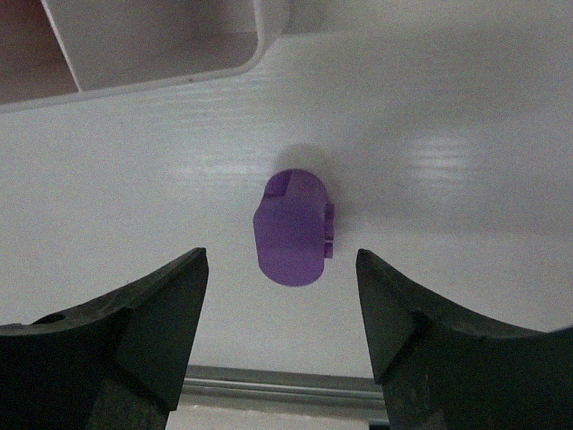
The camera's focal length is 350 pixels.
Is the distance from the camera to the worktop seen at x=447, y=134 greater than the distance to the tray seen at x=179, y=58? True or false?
True.

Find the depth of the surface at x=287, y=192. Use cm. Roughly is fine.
18

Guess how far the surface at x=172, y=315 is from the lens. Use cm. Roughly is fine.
11

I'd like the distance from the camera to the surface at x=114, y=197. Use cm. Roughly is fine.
23

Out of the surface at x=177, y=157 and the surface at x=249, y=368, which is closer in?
surface at x=177, y=157

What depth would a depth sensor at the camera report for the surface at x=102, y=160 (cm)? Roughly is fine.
22

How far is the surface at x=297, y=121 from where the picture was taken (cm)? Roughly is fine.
19

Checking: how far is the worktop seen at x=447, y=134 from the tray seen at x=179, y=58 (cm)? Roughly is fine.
13

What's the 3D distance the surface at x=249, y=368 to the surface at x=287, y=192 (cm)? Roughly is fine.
22

